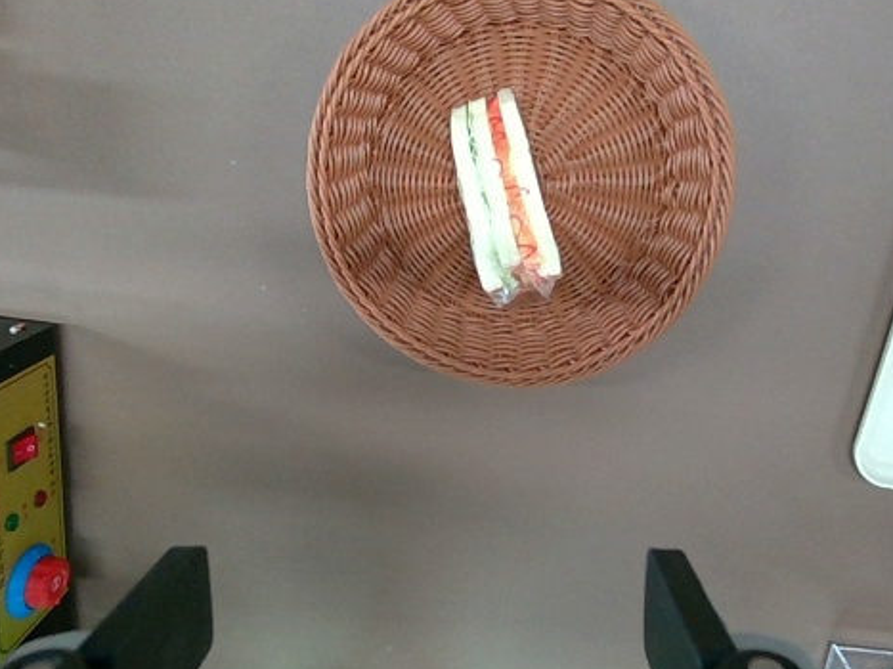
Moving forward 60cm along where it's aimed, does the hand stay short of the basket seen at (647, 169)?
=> no
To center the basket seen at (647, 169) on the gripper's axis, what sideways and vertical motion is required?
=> 131mm right, 99mm up
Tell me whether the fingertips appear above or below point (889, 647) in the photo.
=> above
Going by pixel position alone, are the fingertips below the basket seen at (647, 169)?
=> yes
